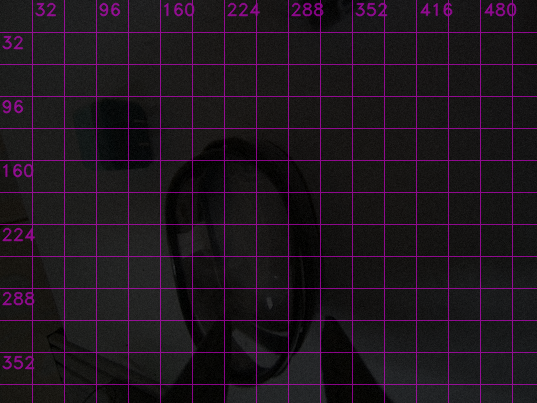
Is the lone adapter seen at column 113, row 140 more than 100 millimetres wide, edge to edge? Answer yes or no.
no
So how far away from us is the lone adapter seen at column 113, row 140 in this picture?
137 millimetres
